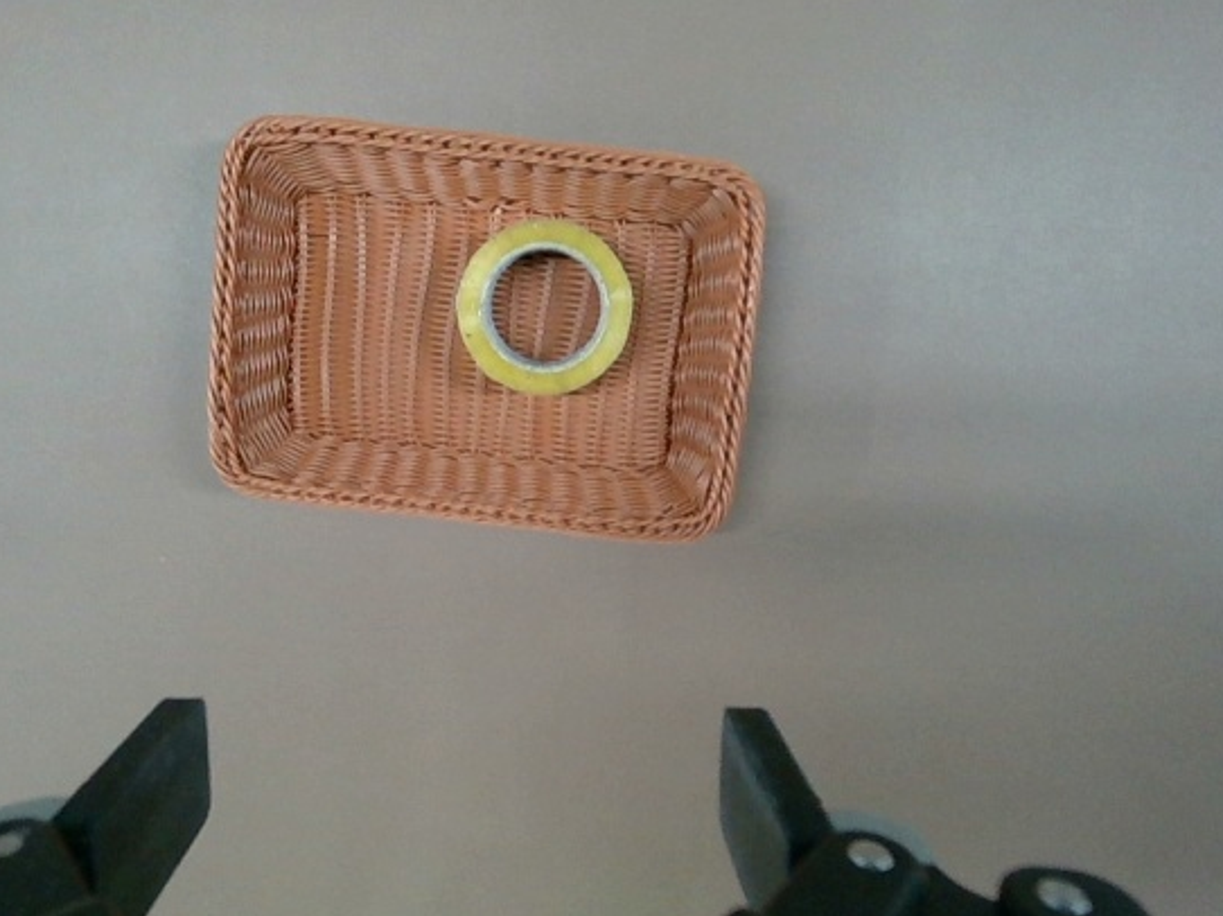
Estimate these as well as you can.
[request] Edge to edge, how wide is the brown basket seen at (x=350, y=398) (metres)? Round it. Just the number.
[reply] 0.24
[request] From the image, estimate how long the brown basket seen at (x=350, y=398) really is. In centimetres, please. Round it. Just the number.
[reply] 34
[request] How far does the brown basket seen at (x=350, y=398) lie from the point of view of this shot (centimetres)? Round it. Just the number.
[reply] 63
